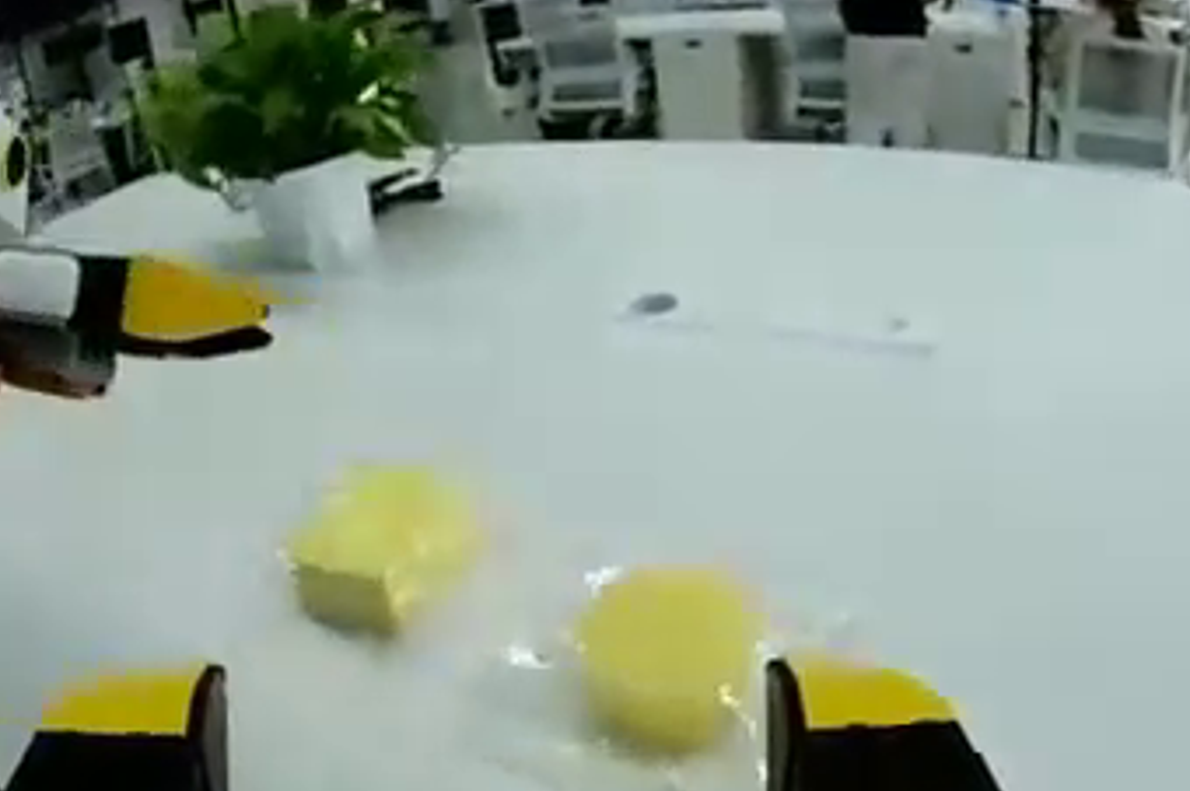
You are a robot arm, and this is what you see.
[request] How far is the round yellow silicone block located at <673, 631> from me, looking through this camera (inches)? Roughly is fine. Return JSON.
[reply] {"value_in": 11}
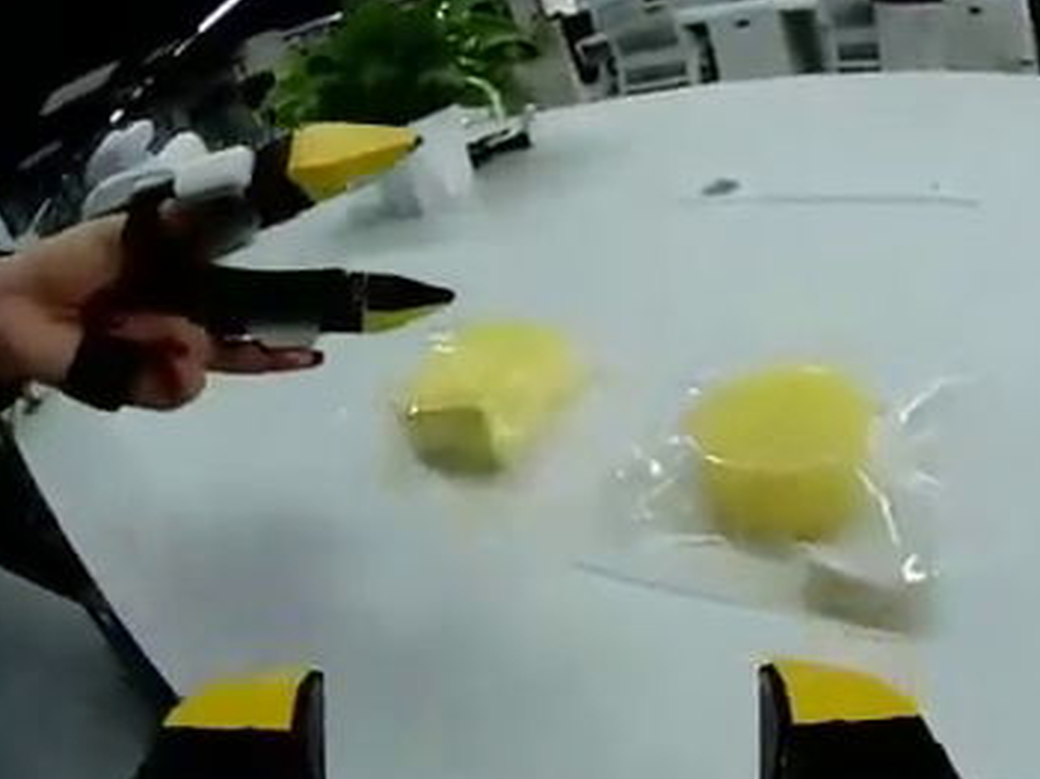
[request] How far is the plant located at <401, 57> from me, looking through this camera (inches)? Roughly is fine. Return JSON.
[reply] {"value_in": 28}
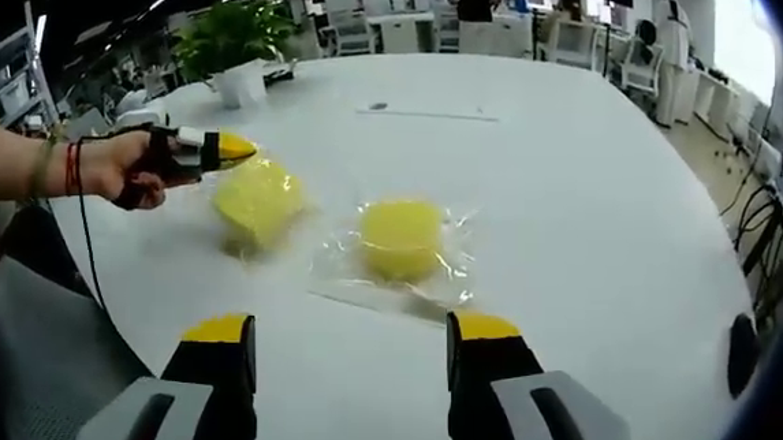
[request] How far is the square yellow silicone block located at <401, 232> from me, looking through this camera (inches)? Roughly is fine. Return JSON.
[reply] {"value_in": 10}
